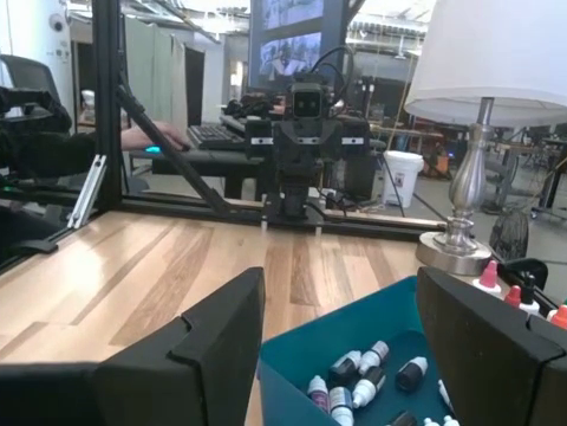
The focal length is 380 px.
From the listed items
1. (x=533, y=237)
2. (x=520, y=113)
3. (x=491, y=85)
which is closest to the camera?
(x=491, y=85)

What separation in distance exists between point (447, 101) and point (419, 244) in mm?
250

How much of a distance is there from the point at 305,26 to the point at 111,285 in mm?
928

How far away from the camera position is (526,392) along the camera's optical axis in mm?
60

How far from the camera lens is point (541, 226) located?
4.158m

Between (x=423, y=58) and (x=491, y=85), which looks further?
(x=423, y=58)

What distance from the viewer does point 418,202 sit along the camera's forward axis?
4.434 metres

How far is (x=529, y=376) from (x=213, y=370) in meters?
0.052

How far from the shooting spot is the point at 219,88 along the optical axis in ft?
15.001

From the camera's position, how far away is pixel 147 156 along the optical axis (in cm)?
107.4

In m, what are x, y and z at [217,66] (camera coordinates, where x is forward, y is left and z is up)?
(4.535, 0.758, 1.703)

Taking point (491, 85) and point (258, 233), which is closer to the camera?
point (491, 85)

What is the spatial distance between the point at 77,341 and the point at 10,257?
0.826ft

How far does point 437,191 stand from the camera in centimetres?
505.1

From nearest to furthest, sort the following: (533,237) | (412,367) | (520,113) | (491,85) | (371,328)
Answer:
(412,367) < (371,328) < (491,85) < (520,113) < (533,237)

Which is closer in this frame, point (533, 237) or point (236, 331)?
point (236, 331)

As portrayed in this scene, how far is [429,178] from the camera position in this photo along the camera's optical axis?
5.563 meters

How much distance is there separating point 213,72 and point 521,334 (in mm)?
4859

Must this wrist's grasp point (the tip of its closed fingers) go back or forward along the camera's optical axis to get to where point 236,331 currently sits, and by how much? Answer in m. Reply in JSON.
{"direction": "back", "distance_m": 0.030}

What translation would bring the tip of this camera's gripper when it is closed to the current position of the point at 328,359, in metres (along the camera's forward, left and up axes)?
(0.250, -0.027, -0.118)

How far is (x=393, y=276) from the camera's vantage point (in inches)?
23.63

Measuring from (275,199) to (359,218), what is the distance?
184 millimetres

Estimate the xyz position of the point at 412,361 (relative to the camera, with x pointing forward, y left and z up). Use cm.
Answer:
(36.6, -12.6, -14.5)

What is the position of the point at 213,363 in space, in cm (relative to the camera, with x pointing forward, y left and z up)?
(6.6, 1.2, -2.6)

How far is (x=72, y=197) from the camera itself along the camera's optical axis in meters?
0.771

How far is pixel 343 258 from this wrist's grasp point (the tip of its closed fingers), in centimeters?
55.2

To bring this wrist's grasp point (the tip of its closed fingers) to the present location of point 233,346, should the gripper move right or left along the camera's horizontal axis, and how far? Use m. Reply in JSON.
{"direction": "left", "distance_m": 0.026}
